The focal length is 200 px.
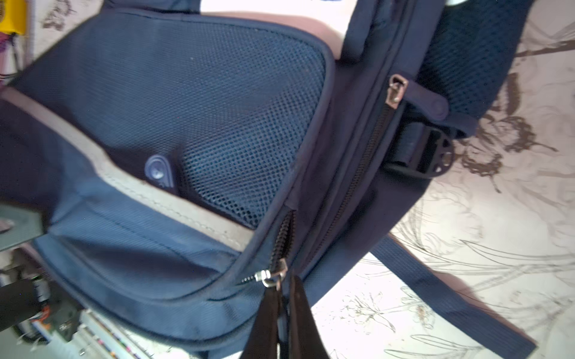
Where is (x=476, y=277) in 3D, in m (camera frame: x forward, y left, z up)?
(0.175, -0.168, -0.083)

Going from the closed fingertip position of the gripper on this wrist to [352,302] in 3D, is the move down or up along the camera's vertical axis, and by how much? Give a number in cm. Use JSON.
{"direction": "down", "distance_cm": 7.2}

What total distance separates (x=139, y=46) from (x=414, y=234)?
26.2 cm

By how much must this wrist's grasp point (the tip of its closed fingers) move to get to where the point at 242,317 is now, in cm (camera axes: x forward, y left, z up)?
(1.2, 2.0, -2.0)

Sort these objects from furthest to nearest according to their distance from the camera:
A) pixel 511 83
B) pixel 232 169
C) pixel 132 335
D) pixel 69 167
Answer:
pixel 132 335 → pixel 511 83 → pixel 69 167 → pixel 232 169

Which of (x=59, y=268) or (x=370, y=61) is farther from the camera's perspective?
(x=59, y=268)

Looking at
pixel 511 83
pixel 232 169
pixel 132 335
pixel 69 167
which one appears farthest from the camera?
pixel 132 335

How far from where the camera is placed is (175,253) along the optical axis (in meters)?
0.102

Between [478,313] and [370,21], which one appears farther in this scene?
[478,313]

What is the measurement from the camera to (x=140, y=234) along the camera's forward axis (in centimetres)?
10.5

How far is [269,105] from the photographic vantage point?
9.5 centimetres

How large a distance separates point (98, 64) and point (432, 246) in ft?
0.990

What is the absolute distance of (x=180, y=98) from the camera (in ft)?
0.373

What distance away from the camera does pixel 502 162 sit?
167mm

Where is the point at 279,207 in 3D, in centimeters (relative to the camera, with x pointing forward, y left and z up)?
(8.8, 0.1, -1.3)

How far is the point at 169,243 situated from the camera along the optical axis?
0.331 feet

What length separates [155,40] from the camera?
133 mm

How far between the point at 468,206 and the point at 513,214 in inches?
1.19

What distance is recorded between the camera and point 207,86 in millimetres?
110

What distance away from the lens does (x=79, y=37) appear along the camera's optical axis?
0.165 meters

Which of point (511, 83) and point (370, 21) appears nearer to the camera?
point (370, 21)

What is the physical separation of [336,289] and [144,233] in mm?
186

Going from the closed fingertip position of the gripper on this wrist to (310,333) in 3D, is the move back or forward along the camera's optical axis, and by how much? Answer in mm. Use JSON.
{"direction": "back", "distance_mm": 31}

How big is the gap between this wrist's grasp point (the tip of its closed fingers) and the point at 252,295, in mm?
16

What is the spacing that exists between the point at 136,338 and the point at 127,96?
350mm

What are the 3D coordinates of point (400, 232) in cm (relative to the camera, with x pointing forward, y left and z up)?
(19.1, -11.2, -5.1)

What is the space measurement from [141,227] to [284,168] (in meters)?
0.079
